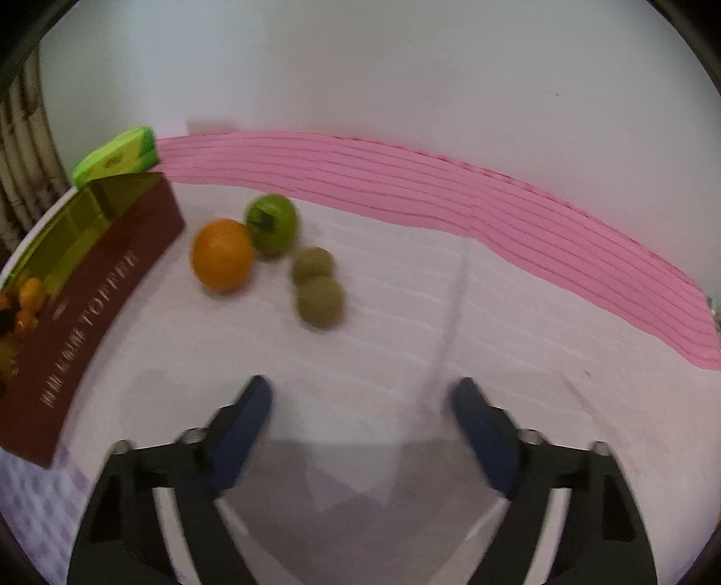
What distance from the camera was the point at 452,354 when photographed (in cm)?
13.4

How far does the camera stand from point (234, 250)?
133mm

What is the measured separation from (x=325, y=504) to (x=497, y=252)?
7.47 inches

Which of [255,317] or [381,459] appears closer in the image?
[381,459]

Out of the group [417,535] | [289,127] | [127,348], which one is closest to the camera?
[417,535]

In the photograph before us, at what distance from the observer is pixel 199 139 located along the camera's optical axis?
31.2 centimetres

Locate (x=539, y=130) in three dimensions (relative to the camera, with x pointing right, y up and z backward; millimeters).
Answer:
(191, 189, -210)

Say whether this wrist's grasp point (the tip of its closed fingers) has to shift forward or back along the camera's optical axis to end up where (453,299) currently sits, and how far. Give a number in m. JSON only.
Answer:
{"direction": "forward", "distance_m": 0.026}

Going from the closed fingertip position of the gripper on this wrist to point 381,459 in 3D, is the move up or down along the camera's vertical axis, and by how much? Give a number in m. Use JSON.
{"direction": "down", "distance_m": 0.029}

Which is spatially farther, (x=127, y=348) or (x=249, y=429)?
(x=127, y=348)

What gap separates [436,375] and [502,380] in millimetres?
36

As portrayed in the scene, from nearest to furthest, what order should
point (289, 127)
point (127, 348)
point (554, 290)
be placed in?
point (127, 348)
point (554, 290)
point (289, 127)

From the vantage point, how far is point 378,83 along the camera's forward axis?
23.2 centimetres

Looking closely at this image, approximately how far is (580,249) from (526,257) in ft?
0.272

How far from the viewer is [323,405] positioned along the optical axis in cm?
11.7

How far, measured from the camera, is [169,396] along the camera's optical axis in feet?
0.362

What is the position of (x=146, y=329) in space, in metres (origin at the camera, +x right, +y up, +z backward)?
(-0.132, -0.015, -0.131)

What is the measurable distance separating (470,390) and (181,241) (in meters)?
0.214

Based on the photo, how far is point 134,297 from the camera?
0.144 m

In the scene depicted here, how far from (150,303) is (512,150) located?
0.364 m

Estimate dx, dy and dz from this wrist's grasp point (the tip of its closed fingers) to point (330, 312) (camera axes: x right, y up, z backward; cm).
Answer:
(-1.6, 3.3, -0.2)

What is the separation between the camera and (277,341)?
13.4 cm

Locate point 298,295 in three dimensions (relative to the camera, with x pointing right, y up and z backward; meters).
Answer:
(-0.031, 0.005, -0.133)

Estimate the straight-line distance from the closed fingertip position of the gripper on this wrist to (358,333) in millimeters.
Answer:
25

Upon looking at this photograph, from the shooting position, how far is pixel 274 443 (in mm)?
105

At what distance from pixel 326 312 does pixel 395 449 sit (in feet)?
0.231

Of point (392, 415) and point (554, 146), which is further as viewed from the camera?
point (554, 146)
